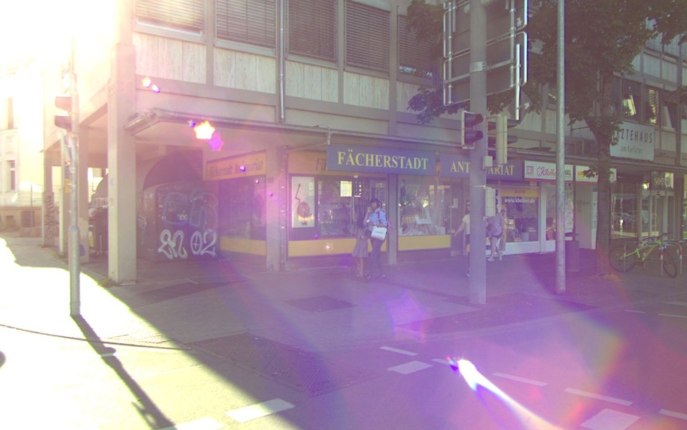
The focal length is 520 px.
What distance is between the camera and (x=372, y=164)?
1185cm

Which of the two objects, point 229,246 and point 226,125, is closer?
point 226,125

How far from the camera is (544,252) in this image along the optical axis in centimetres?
1728

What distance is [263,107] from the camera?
39.2 feet

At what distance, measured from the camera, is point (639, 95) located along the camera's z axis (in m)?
23.2

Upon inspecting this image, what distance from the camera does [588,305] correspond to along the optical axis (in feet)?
30.1

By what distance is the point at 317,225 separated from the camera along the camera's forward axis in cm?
1400

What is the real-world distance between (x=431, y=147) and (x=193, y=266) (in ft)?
21.2

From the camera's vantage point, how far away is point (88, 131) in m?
14.9

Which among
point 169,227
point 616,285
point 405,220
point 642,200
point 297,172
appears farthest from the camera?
point 642,200

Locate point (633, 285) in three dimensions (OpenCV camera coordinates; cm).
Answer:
(591, 139, 1120)

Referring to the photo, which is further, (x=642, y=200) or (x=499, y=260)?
(x=642, y=200)

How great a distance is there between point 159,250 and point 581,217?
16106mm

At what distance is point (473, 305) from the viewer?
8.80 meters

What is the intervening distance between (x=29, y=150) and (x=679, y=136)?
1352 inches

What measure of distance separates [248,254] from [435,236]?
559 centimetres

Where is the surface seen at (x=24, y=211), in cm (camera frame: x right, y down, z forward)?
(-1866, -20, 2889)

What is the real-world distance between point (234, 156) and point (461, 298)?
24.3ft

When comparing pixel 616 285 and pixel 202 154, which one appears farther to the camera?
pixel 202 154

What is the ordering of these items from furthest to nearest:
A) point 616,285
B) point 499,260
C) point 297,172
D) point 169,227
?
point 499,260 > point 169,227 > point 297,172 > point 616,285

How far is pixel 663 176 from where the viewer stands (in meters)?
20.7

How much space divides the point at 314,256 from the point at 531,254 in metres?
7.86

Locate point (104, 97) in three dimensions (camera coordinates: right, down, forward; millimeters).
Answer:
(-5134, -2425, 10780)
